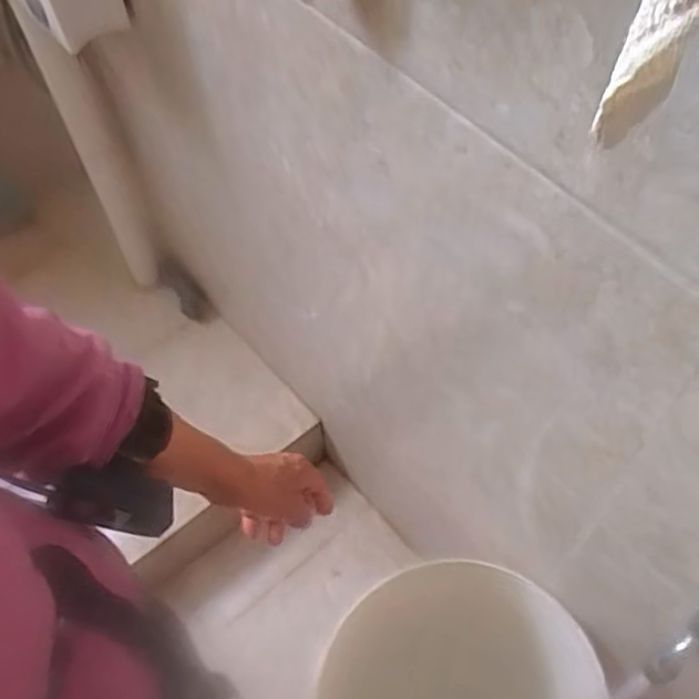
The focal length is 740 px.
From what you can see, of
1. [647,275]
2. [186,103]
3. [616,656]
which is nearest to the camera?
[647,275]

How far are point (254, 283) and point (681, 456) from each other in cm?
67.4

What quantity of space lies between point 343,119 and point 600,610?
541mm

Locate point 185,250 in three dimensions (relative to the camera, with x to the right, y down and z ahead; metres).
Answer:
(-0.260, -0.157, 1.209)

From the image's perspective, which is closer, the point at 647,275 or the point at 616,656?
the point at 647,275

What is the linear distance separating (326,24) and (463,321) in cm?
24.7

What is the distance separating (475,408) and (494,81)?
35.3 cm

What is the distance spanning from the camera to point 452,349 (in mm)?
661

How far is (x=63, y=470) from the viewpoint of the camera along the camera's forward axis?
430 mm

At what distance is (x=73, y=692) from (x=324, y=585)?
852mm

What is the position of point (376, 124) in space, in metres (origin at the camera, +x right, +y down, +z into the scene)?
(0.020, -0.164, 0.546)

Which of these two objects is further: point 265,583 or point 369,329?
point 265,583

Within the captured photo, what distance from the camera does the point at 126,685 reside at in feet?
1.226

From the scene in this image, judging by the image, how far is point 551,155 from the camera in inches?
16.42

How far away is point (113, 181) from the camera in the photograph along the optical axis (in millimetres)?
1201

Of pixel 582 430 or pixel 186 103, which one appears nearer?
pixel 582 430

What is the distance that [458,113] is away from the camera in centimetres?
46.1

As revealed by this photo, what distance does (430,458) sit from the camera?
2.909 feet

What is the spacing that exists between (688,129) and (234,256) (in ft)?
2.509

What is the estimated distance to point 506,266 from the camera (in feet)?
1.692

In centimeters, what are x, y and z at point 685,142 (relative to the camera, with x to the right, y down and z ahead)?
(15.5, -9.6, 33.5)

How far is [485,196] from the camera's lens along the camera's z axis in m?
0.488

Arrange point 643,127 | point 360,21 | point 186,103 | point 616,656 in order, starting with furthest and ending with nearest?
1. point 186,103
2. point 616,656
3. point 360,21
4. point 643,127
